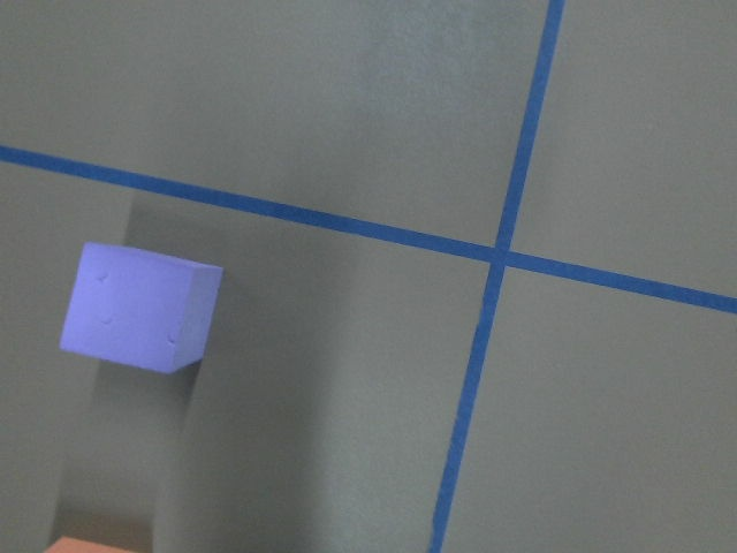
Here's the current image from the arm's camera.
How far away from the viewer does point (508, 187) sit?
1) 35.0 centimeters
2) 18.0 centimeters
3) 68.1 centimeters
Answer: 1)
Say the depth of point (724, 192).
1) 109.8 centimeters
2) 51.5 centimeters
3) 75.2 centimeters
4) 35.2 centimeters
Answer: 4)
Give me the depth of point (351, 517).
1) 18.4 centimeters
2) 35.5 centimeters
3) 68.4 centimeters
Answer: 2)
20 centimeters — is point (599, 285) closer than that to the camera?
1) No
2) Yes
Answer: 1)
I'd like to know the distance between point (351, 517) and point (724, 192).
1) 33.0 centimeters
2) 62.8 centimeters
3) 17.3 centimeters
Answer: 1)
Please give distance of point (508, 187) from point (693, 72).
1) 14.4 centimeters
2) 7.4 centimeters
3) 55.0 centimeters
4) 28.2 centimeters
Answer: 1)
